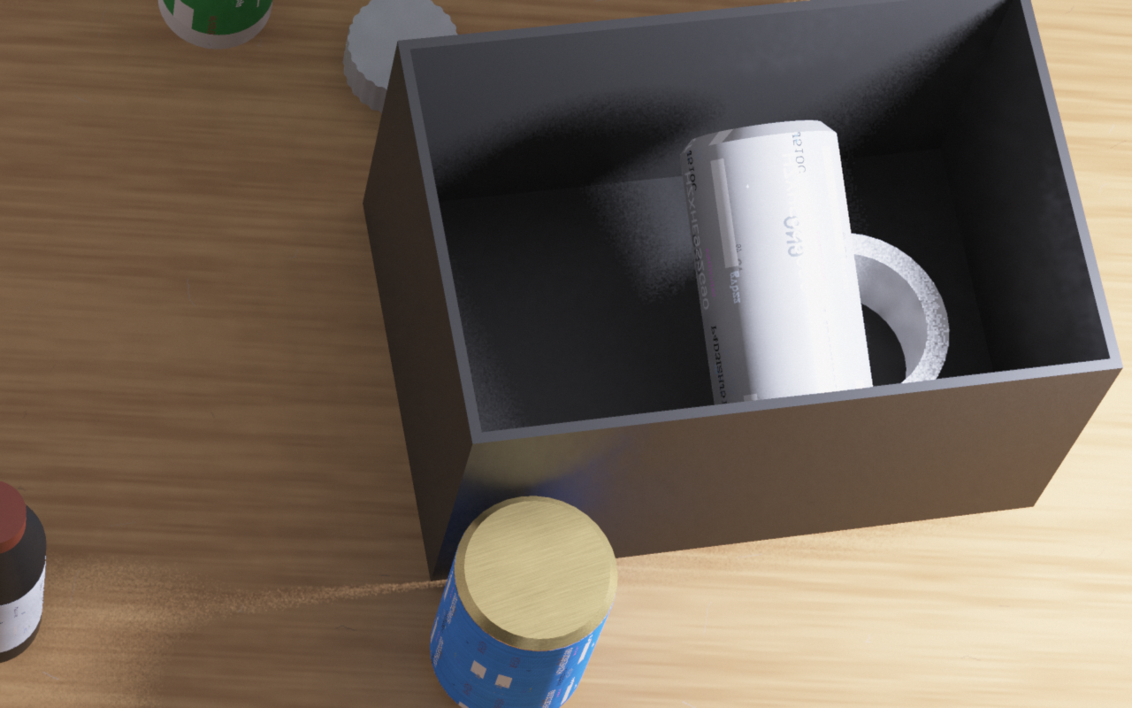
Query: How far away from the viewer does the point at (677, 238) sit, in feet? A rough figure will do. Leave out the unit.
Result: 7
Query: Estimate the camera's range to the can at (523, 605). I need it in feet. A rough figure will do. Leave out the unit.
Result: 6
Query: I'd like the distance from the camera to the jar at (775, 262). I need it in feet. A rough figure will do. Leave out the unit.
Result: 6
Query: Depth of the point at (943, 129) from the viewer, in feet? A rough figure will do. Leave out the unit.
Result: 7
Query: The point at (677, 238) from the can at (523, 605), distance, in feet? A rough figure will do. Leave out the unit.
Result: 1
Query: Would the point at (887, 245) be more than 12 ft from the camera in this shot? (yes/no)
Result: no
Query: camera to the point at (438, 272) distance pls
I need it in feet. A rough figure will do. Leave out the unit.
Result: 6
